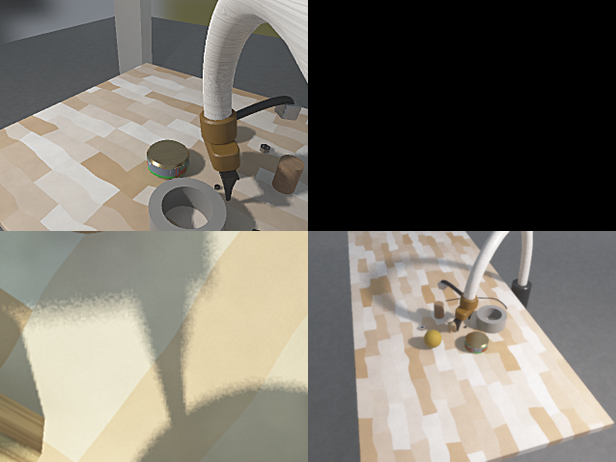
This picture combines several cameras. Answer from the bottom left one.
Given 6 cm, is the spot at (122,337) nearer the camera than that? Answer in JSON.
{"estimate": false}

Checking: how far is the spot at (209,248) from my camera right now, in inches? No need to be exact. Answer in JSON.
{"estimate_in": 6}

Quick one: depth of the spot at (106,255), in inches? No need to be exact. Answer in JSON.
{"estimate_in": 6}

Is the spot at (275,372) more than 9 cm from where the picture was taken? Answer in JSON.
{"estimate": true}

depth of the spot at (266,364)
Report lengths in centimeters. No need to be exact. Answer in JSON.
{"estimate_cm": 16}

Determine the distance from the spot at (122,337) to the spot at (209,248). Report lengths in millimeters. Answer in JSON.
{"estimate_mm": 46}

